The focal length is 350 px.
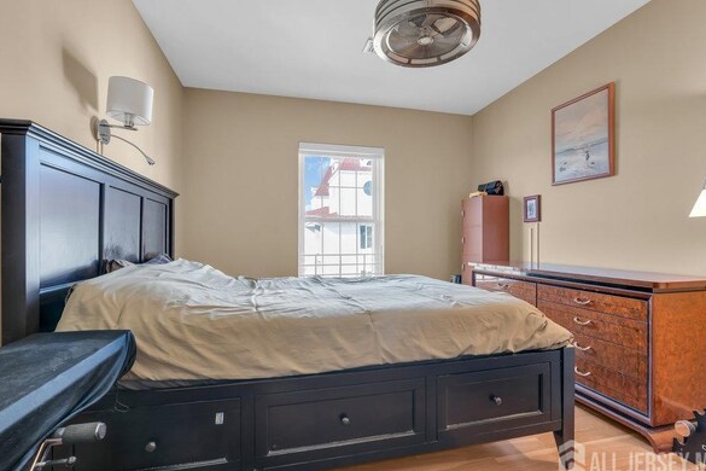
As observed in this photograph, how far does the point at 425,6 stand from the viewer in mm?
1369

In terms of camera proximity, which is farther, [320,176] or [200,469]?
[320,176]

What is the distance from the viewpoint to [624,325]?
6.40 feet

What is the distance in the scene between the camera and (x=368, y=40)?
2.86 m

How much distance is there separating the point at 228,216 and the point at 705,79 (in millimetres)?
3960

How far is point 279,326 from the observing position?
1.40 m

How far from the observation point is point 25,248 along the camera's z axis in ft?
4.05

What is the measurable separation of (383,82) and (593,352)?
9.72 feet

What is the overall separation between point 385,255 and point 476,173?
1.60 metres

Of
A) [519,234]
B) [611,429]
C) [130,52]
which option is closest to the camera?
[611,429]

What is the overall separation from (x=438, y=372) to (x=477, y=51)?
2718mm

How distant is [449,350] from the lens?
5.05 feet

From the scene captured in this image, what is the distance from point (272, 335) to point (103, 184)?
48.4 inches

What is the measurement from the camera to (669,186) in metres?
2.23

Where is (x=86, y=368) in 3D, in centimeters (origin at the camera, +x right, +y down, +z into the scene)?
(-66, 33, 89)

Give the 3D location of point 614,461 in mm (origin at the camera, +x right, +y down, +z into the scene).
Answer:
(1326, 1144, 1726)

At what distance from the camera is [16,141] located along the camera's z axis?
1.22m

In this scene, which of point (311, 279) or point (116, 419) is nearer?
point (116, 419)

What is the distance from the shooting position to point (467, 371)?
158cm

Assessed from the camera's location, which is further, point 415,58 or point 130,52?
point 130,52

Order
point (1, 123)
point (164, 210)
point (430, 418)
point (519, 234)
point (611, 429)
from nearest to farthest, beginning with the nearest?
1. point (1, 123)
2. point (430, 418)
3. point (611, 429)
4. point (164, 210)
5. point (519, 234)

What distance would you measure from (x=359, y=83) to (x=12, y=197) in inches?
120

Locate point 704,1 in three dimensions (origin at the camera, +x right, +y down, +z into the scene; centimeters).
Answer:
(209, -139, 204)
